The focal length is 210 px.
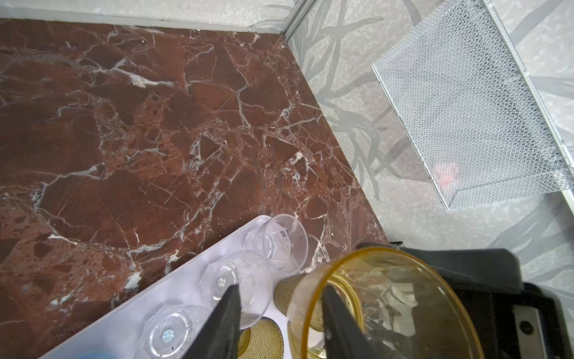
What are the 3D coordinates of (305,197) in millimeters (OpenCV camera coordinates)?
(43, 40, 491)

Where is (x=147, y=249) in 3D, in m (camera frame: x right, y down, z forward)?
(-0.197, 0.092, 0.288)

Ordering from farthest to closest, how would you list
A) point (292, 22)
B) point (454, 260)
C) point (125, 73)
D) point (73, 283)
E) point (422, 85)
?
point (292, 22)
point (422, 85)
point (125, 73)
point (73, 283)
point (454, 260)

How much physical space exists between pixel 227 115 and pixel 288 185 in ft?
0.630

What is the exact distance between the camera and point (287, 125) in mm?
524

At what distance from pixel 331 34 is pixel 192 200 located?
1.850 ft

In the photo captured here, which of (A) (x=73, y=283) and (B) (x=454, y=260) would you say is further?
(A) (x=73, y=283)

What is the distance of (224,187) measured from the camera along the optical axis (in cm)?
38.0

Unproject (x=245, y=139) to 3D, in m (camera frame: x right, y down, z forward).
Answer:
(-0.088, -0.079, 0.438)

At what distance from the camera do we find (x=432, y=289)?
4.31 inches

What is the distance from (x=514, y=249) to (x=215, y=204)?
68.5 centimetres

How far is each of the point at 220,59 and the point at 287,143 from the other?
229 millimetres

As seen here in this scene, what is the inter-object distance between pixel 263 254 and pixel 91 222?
0.252 metres

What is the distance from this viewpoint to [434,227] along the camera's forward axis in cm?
59.3

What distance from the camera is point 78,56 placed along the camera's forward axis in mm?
304

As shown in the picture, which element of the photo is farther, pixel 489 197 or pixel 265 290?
pixel 489 197

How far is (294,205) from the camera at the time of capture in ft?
1.525

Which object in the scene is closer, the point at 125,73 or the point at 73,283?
the point at 73,283

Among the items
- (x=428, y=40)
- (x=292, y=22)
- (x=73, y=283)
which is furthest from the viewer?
(x=292, y=22)

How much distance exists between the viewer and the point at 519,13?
14.55 inches

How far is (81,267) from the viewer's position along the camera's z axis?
246 millimetres

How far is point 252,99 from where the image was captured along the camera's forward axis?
0.480m

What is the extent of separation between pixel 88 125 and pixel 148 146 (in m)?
0.075
